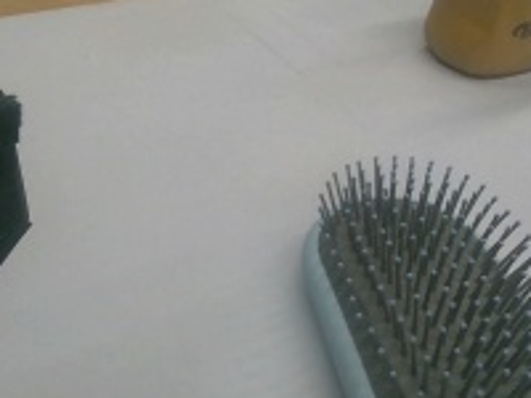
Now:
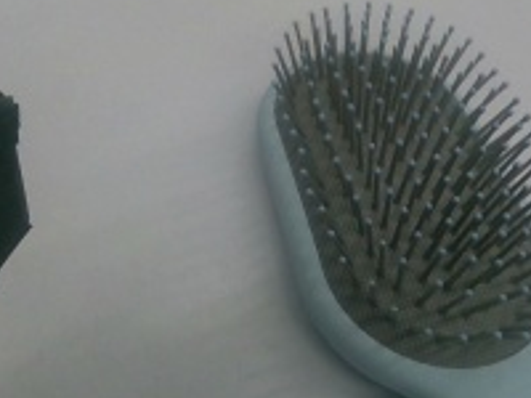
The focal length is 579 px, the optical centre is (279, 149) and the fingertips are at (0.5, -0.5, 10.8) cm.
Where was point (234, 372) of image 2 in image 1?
out of view
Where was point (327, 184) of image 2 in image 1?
[370, 311]
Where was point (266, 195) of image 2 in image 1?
[313, 323]
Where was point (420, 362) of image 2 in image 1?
out of view
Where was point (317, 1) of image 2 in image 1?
[348, 155]
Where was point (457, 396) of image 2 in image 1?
out of view
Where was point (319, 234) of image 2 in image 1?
[367, 355]
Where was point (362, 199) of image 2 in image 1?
[404, 322]
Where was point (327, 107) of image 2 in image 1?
[366, 244]
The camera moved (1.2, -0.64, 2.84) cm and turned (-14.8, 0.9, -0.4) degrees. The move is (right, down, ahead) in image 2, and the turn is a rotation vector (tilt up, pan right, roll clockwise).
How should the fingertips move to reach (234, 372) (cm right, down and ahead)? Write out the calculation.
Same point in image 1: out of view, so can't triangulate
Depth ≈ 14.5 cm
Right of the camera = (x − centre x) × depth / focal length = (234 − 279) × 14.5 / 579 = -1.1 cm
Down from the camera = (y − centre y) × depth / focal length = (372 − 149) × 14.5 / 579 = 5.6 cm
Offset = (right, down, depth) − fingertips = (-1.1, 5.6, 14.5) − (0.5, -0.5, 10.8) = (-1.6, 6.1, 3.7) cm
Would the fingertips close on that exact spot? no
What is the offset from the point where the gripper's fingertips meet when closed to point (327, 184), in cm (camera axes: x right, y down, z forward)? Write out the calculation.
Same point in image 1: (370, 311)
Lens distortion: small
With the camera's turn undone = (370, 311) rotated by (14.8, -0.9, 0.4) degrees = (357, 158)
Parallax in x = 357 − 327 = 30 px
Pixels from centre = 357 − 279 = 78 px
Depth = (focal length × move right − pixels from centre × move ahead) / parallax = (579 × 1.2 − 78 × 2.84) / 30 = (694.8 − 221.52) / 30 = 473.28 / 30 = 15.8 cm
Right of the camera = (x − centre x) × depth / focal length = (327 − 279) × 15.8 / 579 = 1.3 cm
Down from the camera = (y − centre y) × depth / focal length = (184 − 149) × 15.8 / 579 = 1.0 cm
Offset = (right, down, depth) − fingertips = (1.3, 1.0, 15.8) − (0.5, -0.5, 10.8) = (0.8, 1.5, 5.0) cm
Would the fingertips close on that exact spot? no
